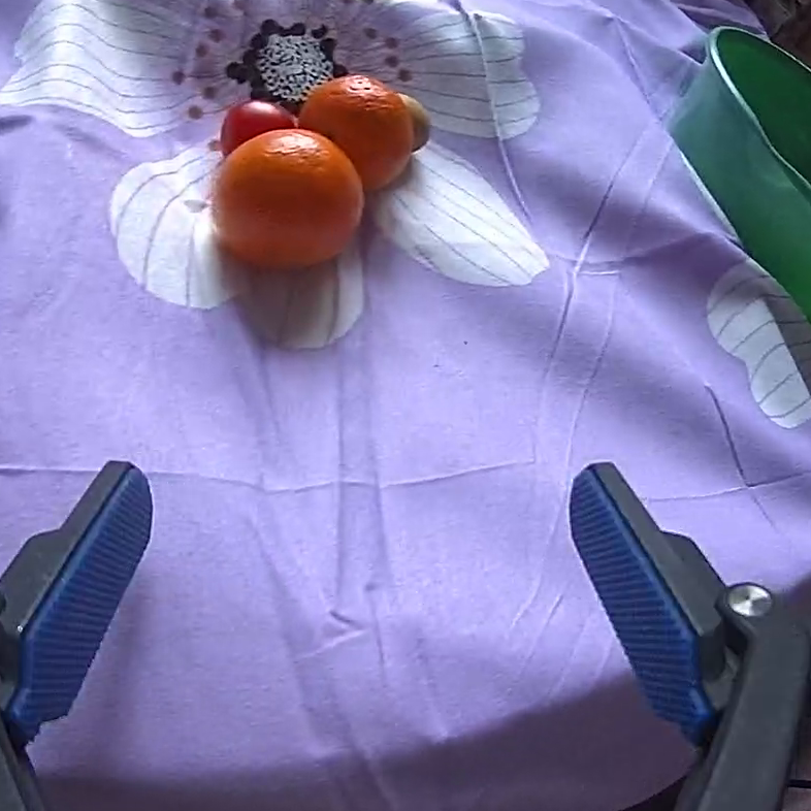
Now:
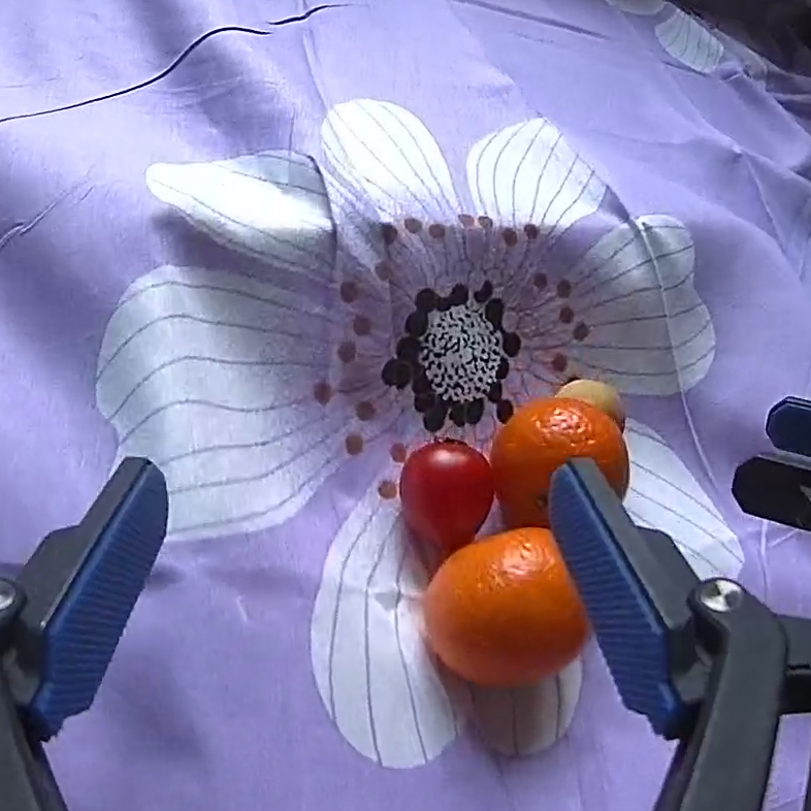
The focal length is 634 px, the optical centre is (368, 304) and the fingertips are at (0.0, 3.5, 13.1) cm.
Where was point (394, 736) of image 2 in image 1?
[164, 275]
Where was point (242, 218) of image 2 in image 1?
out of view
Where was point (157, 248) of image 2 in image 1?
out of view
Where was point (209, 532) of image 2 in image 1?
[62, 103]
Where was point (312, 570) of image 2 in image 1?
[133, 156]
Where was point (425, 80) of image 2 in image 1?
out of view
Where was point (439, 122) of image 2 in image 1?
out of view
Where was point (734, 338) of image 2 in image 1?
[560, 111]
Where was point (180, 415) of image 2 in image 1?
[65, 48]
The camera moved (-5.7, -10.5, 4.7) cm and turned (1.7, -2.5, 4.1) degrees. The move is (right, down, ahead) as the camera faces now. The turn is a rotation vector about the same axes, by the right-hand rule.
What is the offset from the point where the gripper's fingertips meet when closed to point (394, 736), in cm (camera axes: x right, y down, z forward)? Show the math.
Match in image 1: (164, 275)
Lens distortion: too large to triangulate
Depth ≈ 12.9 cm
Right of the camera ≈ 0.6 cm
Down from the camera ≈ 10.6 cm
Offset = (right, down, depth) - fingertips = (0.6, 10.6, 12.9) - (0.0, 3.5, 13.1) = (0.6, 7.1, -0.2) cm
Is that point where the fingertips would close? no
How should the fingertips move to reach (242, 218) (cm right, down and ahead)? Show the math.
Match in image 1: out of view, so can't triangulate
Depth ≈ 19.2 cm
Right of the camera = (x - centre x) * depth / focal length = (242 - 368) * 19.2 / 634 = -3.8 cm
Down from the camera = (y - centre y) * depth / focal length = (218 - 304) * 19.2 / 634 = -2.6 cm
Offset = (right, down, depth) - fingertips = (-3.8, -2.6, 19.2) - (0.0, 3.5, 13.1) = (-3.8, -6.1, 6.1) cm
Is that point where the fingertips would close? no
